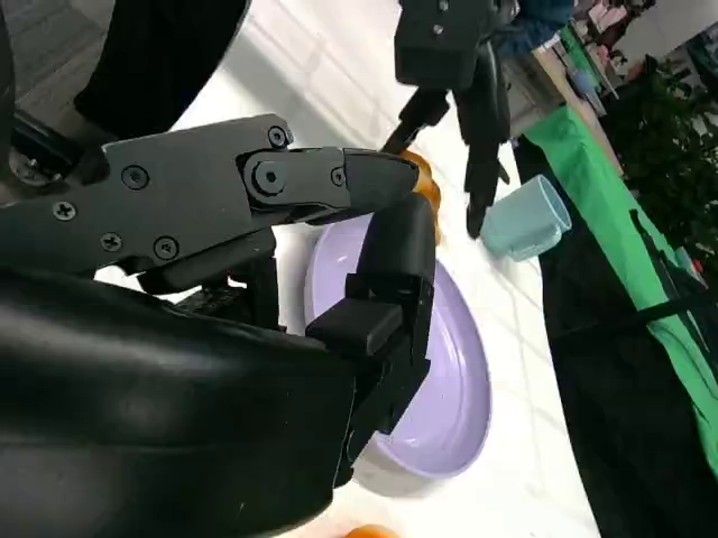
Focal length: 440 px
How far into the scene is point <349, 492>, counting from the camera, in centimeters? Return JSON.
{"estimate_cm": 23.9}
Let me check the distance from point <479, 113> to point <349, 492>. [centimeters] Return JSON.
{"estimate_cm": 25.0}
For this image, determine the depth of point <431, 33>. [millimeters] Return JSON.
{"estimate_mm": 249}
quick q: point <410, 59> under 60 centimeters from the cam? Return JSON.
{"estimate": true}
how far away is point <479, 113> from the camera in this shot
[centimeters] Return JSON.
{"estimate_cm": 29.4}
